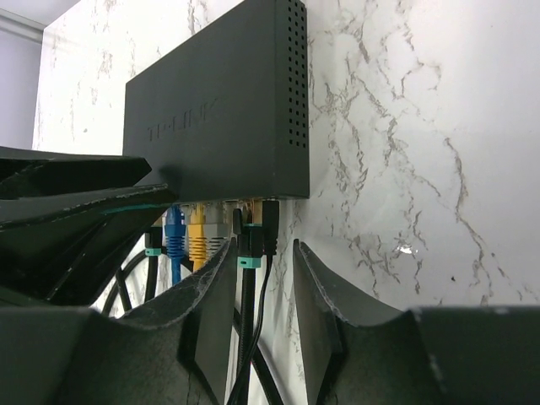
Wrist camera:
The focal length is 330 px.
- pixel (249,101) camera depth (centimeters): 15.6
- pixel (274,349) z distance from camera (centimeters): 17.1
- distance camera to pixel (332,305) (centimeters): 7.8
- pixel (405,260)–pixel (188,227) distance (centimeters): 12.4
